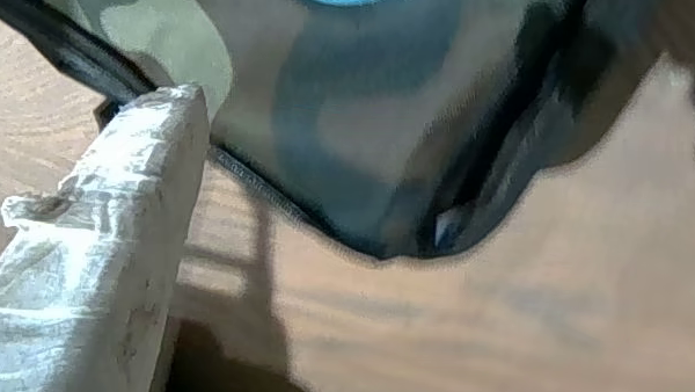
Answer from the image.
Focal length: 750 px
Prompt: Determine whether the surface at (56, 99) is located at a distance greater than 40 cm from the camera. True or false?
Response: true

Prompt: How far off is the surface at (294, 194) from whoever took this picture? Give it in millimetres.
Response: roughly 328 mm

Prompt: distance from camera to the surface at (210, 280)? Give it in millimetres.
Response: roughly 596 mm

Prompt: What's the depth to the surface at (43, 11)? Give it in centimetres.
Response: roughly 35.8 cm

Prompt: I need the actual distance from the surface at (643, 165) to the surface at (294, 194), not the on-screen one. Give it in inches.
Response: roughly 8.9 in

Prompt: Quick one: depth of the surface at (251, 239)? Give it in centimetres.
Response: roughly 56.5 cm

